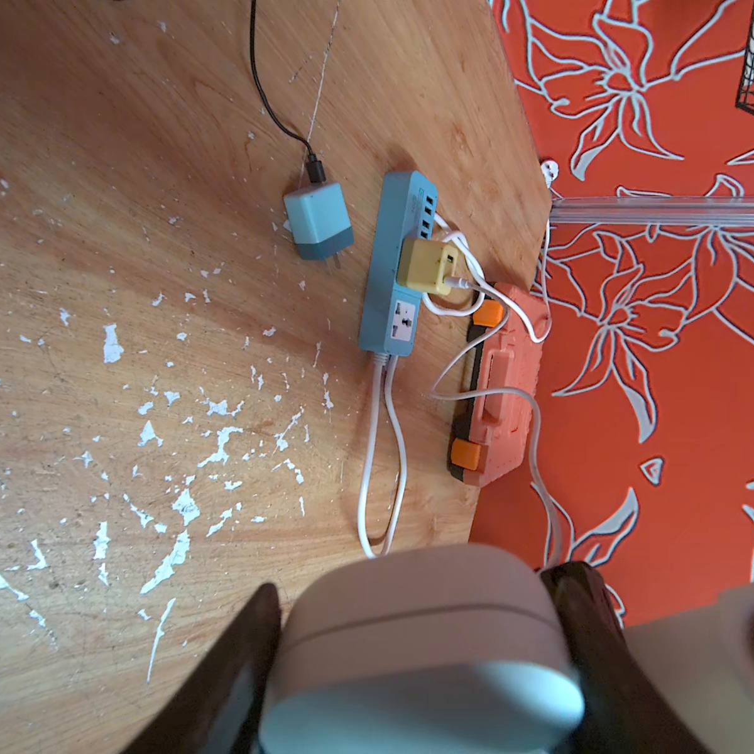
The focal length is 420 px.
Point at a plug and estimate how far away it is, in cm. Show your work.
Position in the image: (427, 257)
Edges: (400, 260), (453, 271)
Apparent span = √((453 - 400)² + (271 - 260)²) = 54 px
Physical span ≈ 4.9 cm
Depth = focal length · physical span / apparent span = 420 · 4.9 / 54 = 38.1 cm
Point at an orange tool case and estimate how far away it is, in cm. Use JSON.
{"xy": [490, 428], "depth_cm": 58.5}
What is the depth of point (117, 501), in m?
0.24
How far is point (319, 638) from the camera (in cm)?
7.1
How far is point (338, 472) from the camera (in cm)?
40.6
